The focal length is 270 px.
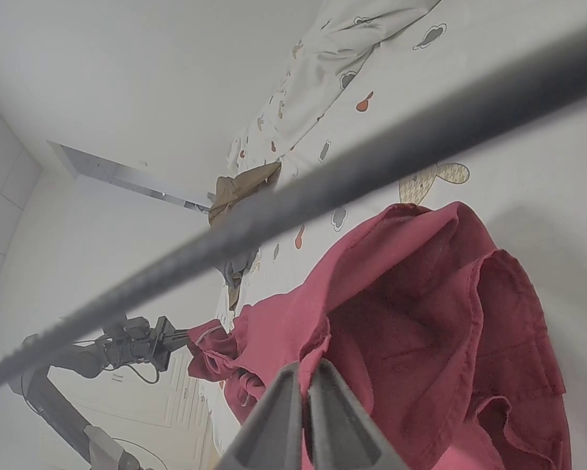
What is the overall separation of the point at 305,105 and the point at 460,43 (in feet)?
1.51

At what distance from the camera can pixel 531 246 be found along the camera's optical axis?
119 millimetres

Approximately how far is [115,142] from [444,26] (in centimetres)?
246.0

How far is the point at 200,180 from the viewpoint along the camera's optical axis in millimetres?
2351

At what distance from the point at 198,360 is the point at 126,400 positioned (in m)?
2.74

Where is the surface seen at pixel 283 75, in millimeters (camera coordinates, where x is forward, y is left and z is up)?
(1123, 52, 713)

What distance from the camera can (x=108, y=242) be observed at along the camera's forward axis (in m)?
3.08

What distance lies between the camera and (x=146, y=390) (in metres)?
2.41

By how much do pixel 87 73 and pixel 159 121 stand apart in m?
0.55

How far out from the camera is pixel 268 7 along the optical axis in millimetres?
822

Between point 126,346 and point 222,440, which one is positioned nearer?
point 126,346

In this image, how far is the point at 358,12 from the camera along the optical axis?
1.150 feet

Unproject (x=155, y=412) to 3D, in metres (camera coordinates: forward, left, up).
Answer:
(2.363, 1.410, -1.794)

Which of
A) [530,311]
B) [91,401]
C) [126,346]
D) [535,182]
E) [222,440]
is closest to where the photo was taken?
[530,311]

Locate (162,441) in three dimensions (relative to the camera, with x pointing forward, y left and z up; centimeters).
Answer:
(226.9, 135.1, -208.8)

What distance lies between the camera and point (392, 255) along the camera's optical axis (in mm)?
110

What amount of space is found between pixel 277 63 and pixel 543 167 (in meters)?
1.21

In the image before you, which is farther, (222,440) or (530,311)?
(222,440)

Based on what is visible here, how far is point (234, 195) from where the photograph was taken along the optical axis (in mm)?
842

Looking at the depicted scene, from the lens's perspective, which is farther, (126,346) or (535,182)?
(126,346)

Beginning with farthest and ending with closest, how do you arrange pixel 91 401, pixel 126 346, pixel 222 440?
1. pixel 91 401
2. pixel 222 440
3. pixel 126 346

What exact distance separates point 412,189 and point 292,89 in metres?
0.52

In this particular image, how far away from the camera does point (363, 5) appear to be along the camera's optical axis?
0.33 meters
